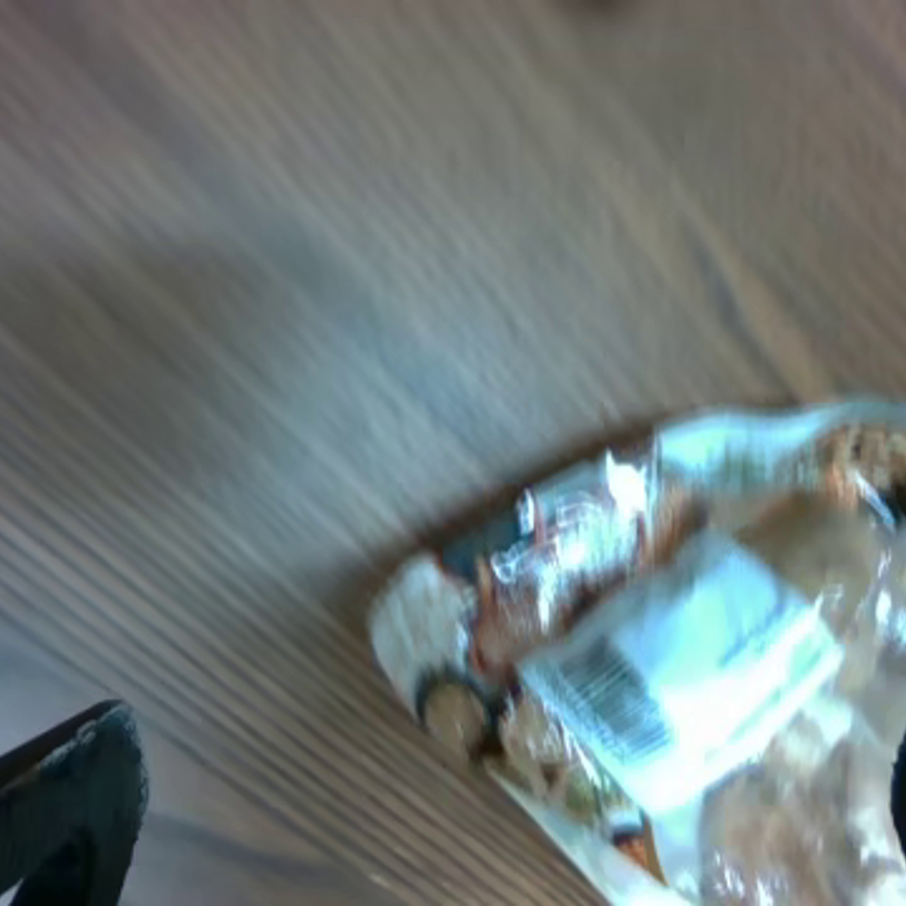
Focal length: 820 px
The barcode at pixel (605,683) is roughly 13mm across.
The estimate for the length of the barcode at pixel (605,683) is 22mm.
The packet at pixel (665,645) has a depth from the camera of 155mm.
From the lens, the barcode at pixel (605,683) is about 155mm away.
